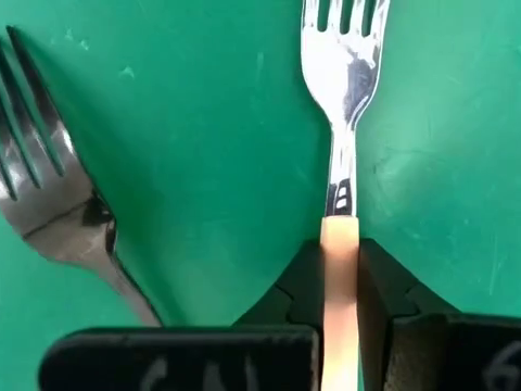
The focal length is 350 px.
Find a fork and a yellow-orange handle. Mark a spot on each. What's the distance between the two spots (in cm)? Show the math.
Fork: pixel (52, 205), depth ≈ 9.5 cm
Yellow-orange handle: pixel (339, 226), depth ≈ 9.6 cm
Offset across the image ≈ 7.8 cm
Depth offset = 9.6 − 9.5 = 0.1 cm
Distance = √(offset across the image² + depth offset²) = √(7.8² + 0.1²) = 7.8 cm
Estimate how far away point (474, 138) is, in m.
0.101
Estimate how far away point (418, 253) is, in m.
0.112
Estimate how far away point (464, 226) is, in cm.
11.2
